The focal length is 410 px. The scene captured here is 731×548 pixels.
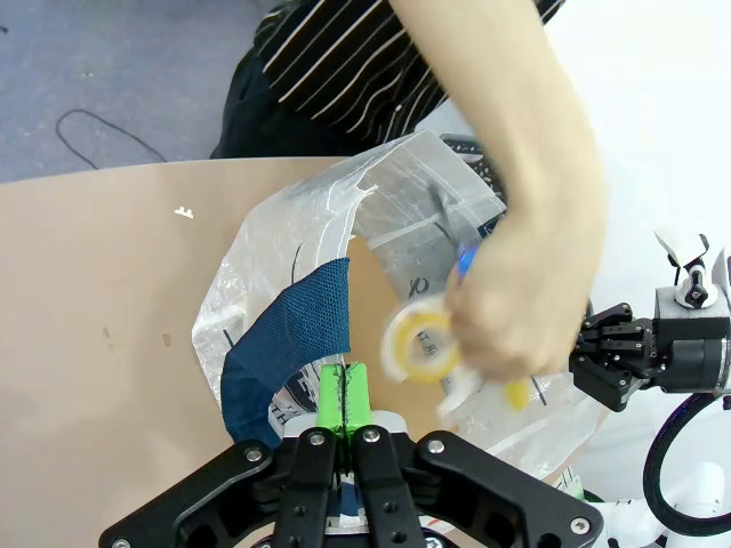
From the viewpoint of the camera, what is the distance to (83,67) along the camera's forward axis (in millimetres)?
1220

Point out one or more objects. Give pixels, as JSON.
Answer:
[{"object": "tape roll", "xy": [417, 344]}]

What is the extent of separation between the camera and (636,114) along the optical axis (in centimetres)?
106.6

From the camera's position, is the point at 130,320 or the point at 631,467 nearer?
the point at 130,320

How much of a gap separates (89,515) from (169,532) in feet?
0.998

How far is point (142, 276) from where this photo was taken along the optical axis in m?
0.360

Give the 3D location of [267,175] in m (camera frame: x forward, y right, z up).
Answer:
(0.482, -0.131, 0.148)

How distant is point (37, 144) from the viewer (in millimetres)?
1053

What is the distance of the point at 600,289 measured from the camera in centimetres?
126.0

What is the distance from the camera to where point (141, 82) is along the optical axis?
136.1 centimetres

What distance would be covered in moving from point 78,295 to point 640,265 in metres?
1.404

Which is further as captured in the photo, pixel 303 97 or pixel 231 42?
pixel 231 42

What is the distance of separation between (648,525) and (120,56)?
7.607 feet

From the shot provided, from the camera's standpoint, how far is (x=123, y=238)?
35.9cm

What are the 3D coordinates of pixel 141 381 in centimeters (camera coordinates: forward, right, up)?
(33.0, -21.2, -7.9)

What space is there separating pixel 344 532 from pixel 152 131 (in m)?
1.655

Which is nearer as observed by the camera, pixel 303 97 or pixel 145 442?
pixel 145 442

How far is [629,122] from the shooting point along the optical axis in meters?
1.089
